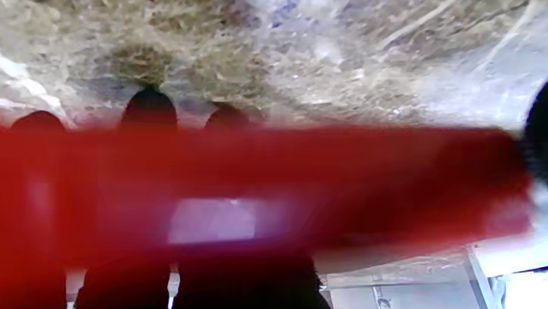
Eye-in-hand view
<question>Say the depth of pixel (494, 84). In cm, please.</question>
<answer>16.4 cm</answer>
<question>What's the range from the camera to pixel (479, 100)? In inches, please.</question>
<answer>6.8 in</answer>
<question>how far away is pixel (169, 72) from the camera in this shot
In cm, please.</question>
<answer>12.1 cm</answer>
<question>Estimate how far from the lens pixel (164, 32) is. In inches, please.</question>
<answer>4.1 in</answer>
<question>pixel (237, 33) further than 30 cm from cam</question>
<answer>no</answer>
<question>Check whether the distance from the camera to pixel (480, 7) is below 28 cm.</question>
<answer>yes</answer>
